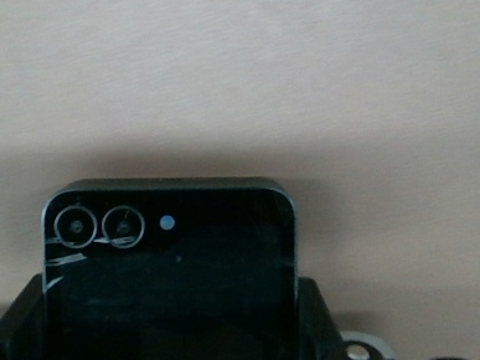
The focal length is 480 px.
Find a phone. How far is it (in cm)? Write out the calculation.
Position in the image: (171, 274)
Opposite edges: (45, 294), (296, 290)
Span in pixels = √((296 − 45)² + (294 − 290)²) = 251 px
Real span ≈ 6.7 cm
Depth = focal length × real span / span in pixels = 480 × 6.7 / 251 = 12.8 cm
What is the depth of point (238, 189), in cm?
12.9
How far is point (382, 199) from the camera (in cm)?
14.9
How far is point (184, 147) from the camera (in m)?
0.148
